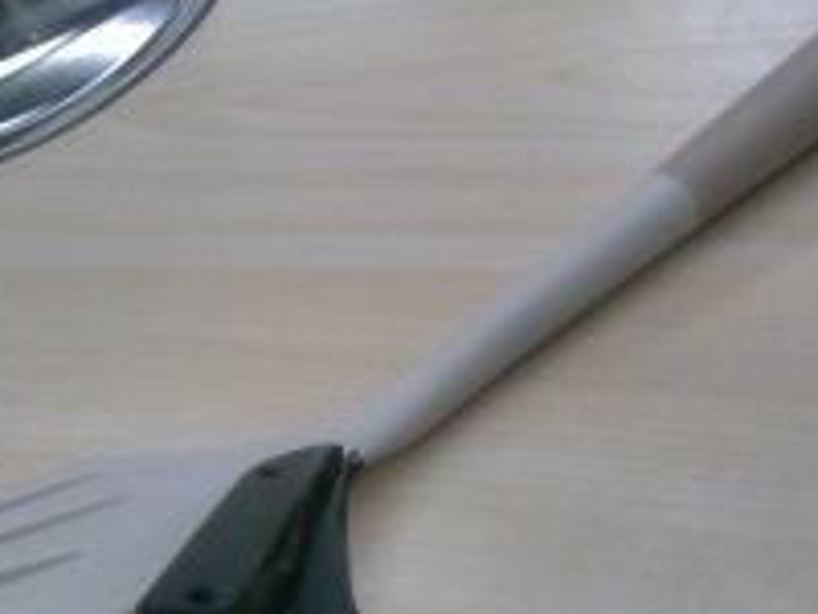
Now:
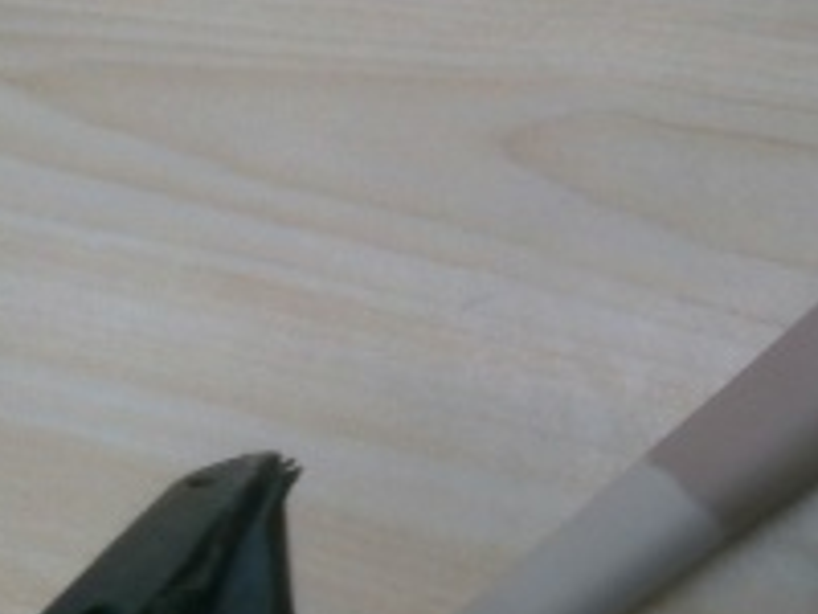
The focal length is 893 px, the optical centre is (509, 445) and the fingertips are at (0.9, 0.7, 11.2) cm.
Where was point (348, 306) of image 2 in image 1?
[460, 169]
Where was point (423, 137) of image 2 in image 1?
[505, 79]
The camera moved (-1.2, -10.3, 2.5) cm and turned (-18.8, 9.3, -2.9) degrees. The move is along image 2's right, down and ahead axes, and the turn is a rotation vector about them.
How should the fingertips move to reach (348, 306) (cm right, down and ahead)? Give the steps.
Same point in image 1: (460, 169)
Lens distortion: small
With the camera's turn undone = (460, 169) rotated by (18.8, -9.3, 2.9) degrees = (313, -223)
Shift in y = -223 - 306 = -529 px
Pixels from centre = -223 - 445 = -668 px
Depth = (focal length × move down - pixels from centre × move ahead) / shift = (893 × (-10.3) - (-668) × 2.5) / (-529) = (-9197.9 - (-1670)) / (-529) = -7527.9 / (-529) = 14.2 cm
Right of the camera = (x - centre x) × depth / focal length = (348 - 509) × 14.2 / 893 = -2.6 cm
Down from the camera = (y - centre y) × depth / focal length = (306 - 445) × 14.2 / 893 = -2.2 cm
From the fingertips = (right, down, depth) - fingertips = (-2.6, -2.2, 14.2) - (0.9, 0.7, 11.2) = (-3.5, -2.9, 3.0) cm
Between the fingers? no
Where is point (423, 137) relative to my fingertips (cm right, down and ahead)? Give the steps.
Same point in image 1: (505, 79)
Lens distortion: small
With the camera's turn undone = (505, 79) rotated by (18.8, -9.3, 2.9) degrees = (371, -347)
Shift in y = -347 - 137 = -484 px
Pixels from centre = -347 - 445 = -792 px
Depth = (focal length × move down - pixels from centre × move ahead) / shift = (893 × (-10.3) - (-792) × 2.5) / (-484) = (-9197.9 - (-1980)) / (-484) = -7217.9 / (-484) = 14.9 cm
Right of the camera = (x - centre x) × depth / focal length = (423 - 509) × 14.9 / 893 = -1.4 cm
Down from the camera = (y - centre y) × depth / focal length = (137 - 445) × 14.9 / 893 = -5.1 cm
From the fingertips = (right, down, depth) - fingertips = (-1.4, -5.1, 14.9) - (0.9, 0.7, 11.2) = (-2.3, -5.8, 3.7) cm
Between the fingers? no
